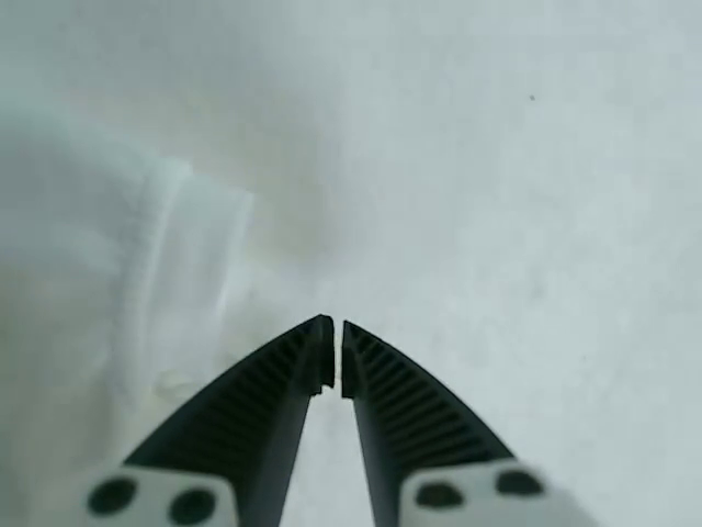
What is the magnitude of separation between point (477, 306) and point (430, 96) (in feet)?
0.212

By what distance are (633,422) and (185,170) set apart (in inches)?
6.44

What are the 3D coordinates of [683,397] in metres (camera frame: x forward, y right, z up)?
(0.166, 0.108, -0.045)

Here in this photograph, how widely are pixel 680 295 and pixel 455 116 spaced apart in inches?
3.66

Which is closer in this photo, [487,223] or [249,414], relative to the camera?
[249,414]

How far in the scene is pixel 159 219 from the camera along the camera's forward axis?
13.7 centimetres

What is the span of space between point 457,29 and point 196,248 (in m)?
0.095

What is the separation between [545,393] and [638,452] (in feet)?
0.137

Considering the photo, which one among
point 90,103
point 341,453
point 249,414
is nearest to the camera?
point 249,414

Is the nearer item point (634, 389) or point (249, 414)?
point (249, 414)

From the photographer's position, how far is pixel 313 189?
14.3cm

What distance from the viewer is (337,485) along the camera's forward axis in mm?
163

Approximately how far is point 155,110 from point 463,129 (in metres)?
0.086

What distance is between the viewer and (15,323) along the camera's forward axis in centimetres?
14.2

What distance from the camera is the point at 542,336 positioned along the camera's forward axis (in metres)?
0.158

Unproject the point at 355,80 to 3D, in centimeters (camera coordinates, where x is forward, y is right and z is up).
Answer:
(13.7, -0.2, 5.1)

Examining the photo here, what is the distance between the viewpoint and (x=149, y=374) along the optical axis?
0.144 metres

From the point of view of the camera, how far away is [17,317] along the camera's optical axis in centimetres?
14.2

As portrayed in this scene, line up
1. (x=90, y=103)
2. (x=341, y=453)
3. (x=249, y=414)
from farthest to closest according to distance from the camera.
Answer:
1. (x=341, y=453)
2. (x=90, y=103)
3. (x=249, y=414)

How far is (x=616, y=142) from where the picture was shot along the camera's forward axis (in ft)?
0.482

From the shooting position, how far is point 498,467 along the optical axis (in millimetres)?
79

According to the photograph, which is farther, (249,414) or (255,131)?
(255,131)

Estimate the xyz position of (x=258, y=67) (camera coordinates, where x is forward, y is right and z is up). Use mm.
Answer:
(134, -28, 53)
